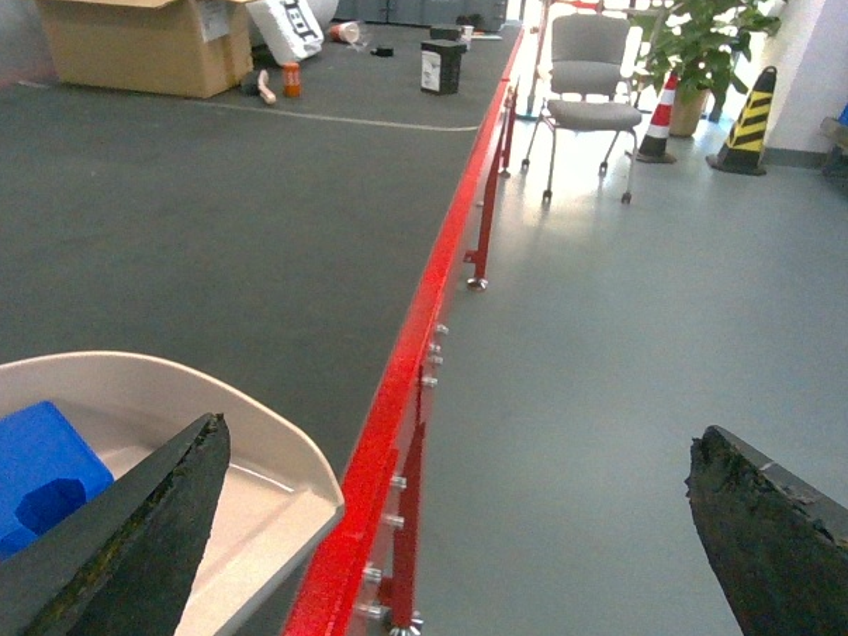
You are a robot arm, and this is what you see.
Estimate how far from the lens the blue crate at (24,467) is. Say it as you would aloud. Two hundred forty-eight millimetres
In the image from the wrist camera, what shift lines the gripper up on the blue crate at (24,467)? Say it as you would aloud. One hundred eighty-two millimetres to the left, one hundred fifteen millimetres down
